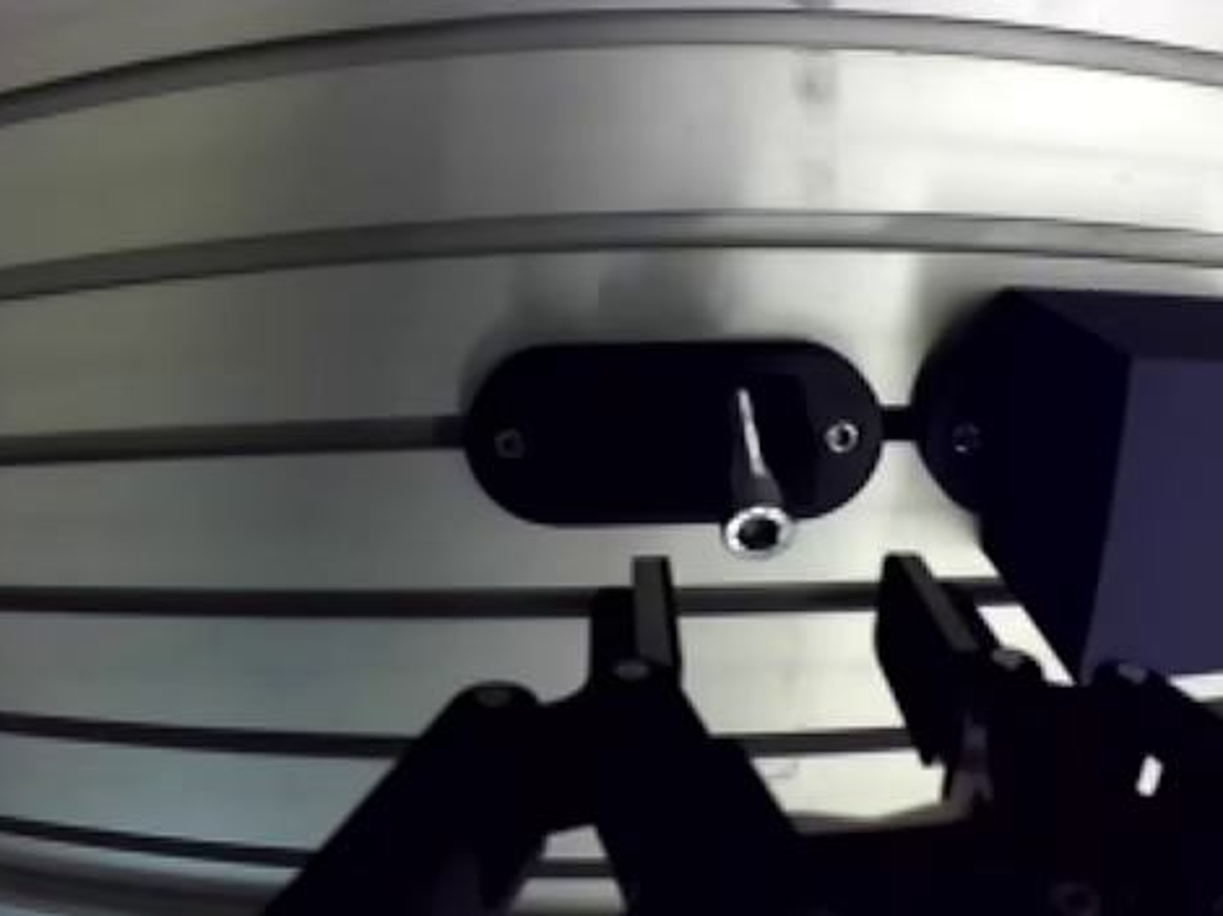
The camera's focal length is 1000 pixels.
Which one is farther, camera-wise: the block or the oval holder? Reply in plain English.
It's the oval holder.
The oval holder less wide than 1 inch? True or false?
False
What's the biggest dimension of the oval holder? Reply in plain English.
It comes to about 4.1 inches.
